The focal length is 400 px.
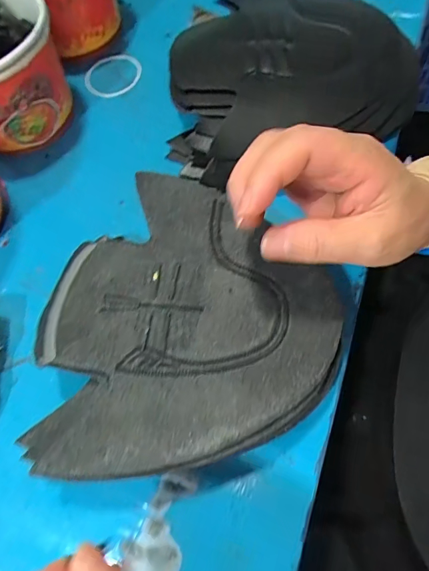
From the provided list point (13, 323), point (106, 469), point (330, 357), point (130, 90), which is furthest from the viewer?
point (130, 90)

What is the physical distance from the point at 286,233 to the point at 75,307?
0.145 m

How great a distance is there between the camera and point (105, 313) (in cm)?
25.8

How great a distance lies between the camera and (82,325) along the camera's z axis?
25.4 cm

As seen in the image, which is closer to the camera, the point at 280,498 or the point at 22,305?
the point at 280,498

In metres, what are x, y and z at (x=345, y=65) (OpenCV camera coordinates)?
(0.104, -0.174, 0.315)

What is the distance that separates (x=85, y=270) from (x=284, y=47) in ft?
0.800

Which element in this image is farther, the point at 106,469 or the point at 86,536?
the point at 86,536

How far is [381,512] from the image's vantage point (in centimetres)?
31.6

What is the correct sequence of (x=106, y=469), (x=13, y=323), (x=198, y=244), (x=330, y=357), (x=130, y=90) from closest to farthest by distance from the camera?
(x=106, y=469) < (x=330, y=357) < (x=198, y=244) < (x=13, y=323) < (x=130, y=90)

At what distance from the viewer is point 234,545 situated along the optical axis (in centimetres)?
24.1

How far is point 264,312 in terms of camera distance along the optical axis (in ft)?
0.825

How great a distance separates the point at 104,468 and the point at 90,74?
0.361 m

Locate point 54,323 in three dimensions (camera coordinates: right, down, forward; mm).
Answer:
(-103, 25, 255)

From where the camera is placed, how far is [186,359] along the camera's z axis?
0.242 meters

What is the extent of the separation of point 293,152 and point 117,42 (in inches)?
12.85

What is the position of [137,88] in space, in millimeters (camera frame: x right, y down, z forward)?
(-74, -189, 381)

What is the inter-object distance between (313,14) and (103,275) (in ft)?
0.942

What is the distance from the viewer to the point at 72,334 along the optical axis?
0.251 meters

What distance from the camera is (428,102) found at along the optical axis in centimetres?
84.9

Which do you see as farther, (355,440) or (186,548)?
(355,440)

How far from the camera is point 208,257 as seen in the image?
0.881ft

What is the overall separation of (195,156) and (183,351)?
17.5cm
